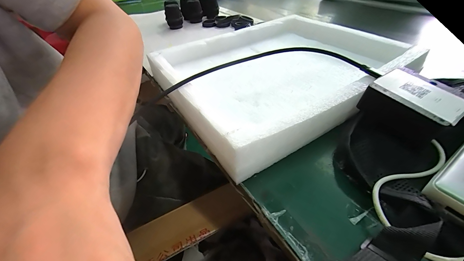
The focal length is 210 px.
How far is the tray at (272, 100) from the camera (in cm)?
35.4
